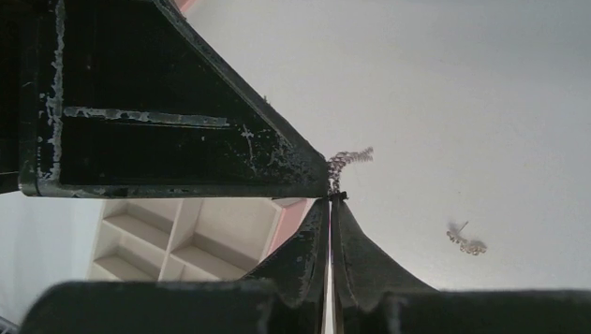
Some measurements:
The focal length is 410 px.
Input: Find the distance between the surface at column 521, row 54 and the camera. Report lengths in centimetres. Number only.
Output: 22.1
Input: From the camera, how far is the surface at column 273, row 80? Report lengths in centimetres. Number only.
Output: 30.3
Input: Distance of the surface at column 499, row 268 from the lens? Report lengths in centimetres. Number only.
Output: 23.8
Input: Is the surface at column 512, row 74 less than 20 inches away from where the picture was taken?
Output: yes
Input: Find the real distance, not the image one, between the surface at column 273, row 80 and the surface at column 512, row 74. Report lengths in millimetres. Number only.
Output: 164
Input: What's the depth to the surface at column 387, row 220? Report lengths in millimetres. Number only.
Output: 270
